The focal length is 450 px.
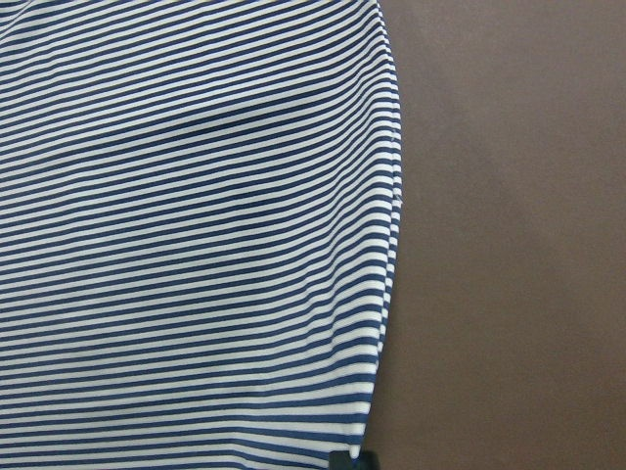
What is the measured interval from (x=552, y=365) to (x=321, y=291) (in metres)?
0.12

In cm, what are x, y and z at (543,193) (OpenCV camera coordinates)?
(12.1, -2.1, 23.9)

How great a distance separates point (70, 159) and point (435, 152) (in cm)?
22.8

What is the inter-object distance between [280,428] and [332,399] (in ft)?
0.12

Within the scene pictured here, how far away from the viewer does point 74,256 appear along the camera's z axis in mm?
282

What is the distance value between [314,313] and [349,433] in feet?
0.22

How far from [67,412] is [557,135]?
0.32m

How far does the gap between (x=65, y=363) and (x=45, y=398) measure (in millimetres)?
24

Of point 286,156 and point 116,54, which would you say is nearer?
point 286,156

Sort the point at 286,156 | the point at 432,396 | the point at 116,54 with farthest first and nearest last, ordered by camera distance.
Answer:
the point at 116,54, the point at 286,156, the point at 432,396

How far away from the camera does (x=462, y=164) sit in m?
0.25

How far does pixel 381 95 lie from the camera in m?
0.24

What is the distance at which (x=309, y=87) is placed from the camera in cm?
26.8

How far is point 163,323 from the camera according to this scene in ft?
0.87

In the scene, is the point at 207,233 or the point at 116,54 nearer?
the point at 207,233

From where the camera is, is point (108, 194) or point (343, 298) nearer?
point (343, 298)

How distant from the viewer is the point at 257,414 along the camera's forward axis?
9.31 inches

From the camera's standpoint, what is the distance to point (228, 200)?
10.58 inches

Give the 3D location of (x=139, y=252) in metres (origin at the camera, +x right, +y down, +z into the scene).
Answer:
(-0.106, 0.011, 0.275)

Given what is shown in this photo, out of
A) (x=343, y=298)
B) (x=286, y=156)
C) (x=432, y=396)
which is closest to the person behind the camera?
(x=343, y=298)

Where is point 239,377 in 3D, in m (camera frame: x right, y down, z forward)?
(-0.042, 0.080, 0.251)

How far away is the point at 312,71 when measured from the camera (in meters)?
0.27

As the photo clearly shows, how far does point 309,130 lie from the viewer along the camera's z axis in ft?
0.88
